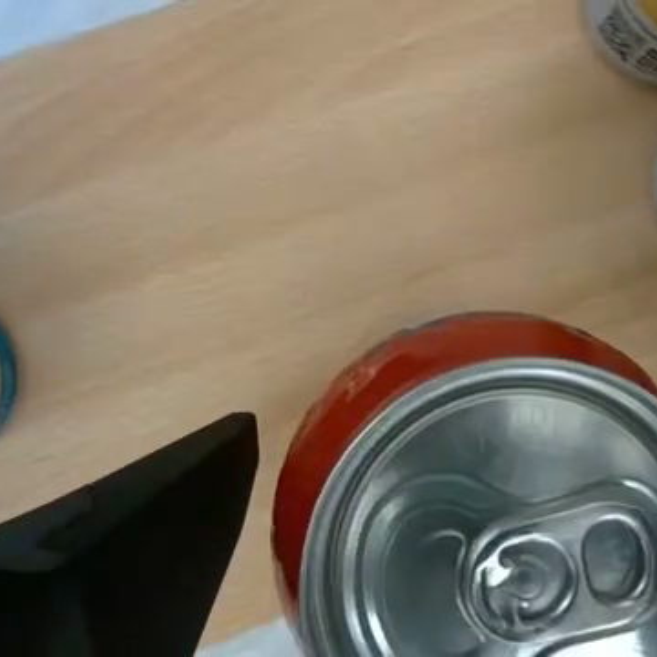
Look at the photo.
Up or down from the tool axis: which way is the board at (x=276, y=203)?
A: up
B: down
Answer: A
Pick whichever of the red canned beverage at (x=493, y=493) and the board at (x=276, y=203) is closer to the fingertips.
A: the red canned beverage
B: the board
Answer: A
